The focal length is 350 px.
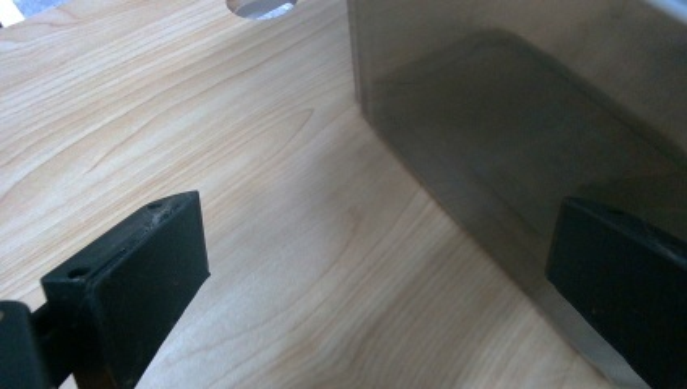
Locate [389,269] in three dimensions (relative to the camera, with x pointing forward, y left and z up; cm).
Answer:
(15.1, -2.0, -3.2)

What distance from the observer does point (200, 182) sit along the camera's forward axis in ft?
0.564

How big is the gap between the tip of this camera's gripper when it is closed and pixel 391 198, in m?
0.057

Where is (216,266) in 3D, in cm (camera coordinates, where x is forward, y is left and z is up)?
(15.1, 5.5, -3.1)

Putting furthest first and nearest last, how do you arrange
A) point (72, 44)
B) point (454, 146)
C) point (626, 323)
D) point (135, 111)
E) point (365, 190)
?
1. point (72, 44)
2. point (135, 111)
3. point (365, 190)
4. point (454, 146)
5. point (626, 323)

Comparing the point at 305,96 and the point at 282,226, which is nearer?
the point at 282,226

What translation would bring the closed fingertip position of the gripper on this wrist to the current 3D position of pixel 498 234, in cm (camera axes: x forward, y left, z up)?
(1.8, -4.8, -0.7)

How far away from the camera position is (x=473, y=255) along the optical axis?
154mm

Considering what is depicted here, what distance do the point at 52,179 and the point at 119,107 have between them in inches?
1.98

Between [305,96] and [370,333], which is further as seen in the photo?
[305,96]

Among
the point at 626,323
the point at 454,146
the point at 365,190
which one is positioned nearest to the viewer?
the point at 626,323

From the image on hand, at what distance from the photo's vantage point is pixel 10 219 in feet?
0.530

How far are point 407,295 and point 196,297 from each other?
87 millimetres

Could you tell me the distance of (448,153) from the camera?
13.6cm

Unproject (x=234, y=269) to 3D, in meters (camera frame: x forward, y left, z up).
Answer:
(0.151, 0.047, -0.032)

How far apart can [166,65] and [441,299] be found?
7.95 inches

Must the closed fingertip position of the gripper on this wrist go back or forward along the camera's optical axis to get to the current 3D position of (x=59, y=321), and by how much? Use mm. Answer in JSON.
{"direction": "back", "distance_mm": 59}

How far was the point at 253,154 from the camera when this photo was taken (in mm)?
180

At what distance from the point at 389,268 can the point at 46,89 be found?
218 mm

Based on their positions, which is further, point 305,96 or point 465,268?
point 305,96

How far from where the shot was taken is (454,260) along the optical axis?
0.154m

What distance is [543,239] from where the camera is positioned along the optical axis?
0.342 feet

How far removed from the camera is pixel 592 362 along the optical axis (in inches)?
5.14

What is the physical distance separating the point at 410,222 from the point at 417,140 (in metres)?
0.038

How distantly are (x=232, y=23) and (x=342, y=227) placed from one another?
0.163m

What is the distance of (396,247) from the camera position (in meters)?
0.156

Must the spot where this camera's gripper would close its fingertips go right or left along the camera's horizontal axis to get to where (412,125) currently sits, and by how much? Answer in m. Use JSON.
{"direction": "right", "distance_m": 0.020}
